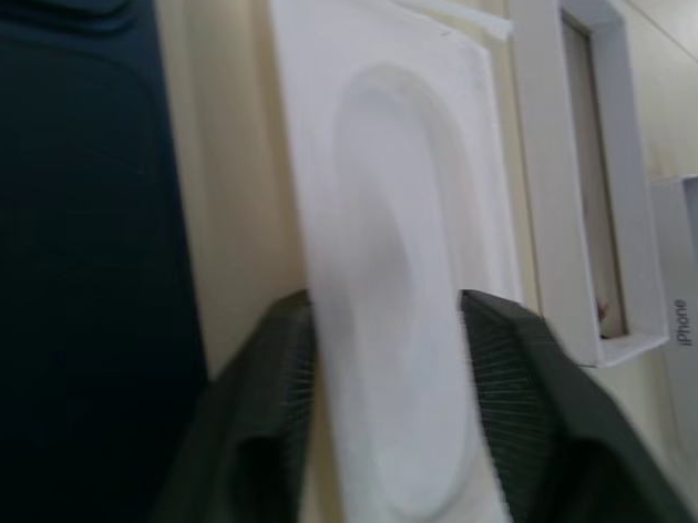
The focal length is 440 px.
please estimate depth for the card near (406, 217)
[meters] Format: JSON
Answer:
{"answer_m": 0.140}
quick q: point (466, 67) farther from cam than point (532, 355)? Format: JSON
Answer:
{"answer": true}
Which is the closer of the two, point (438, 89) or point (218, 51)? Format: JSON
Answer:
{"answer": "point (218, 51)"}
How much distance separates the camera from point (474, 306) (meters)? Format: JSON
Answer:
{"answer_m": 0.091}
